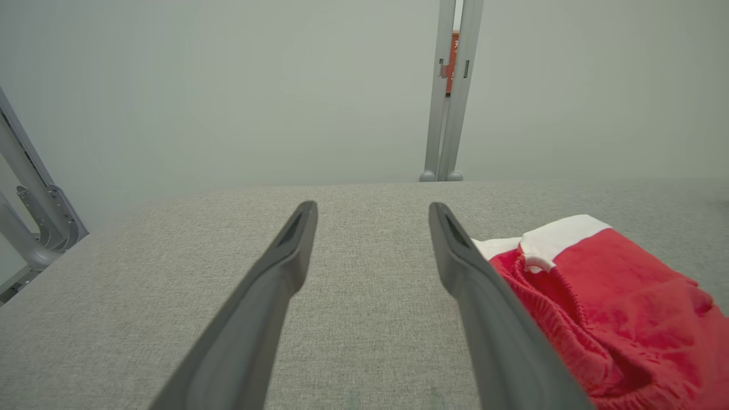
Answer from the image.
Tell me the distance from the camera to the surface at column 381, row 40. [mm] No need to be exact.
557 millimetres.

camera to the surface at column 441, row 119 distance pls
[mm] No need to be exact.
639 millimetres.

What is the distance between the camera and the surface at column 340, row 195 in mm? No need to be exact.
365 millimetres.

Which one is more in the foreground, the surface at column 275, row 284 or the surface at column 475, row 203?
The surface at column 275, row 284.

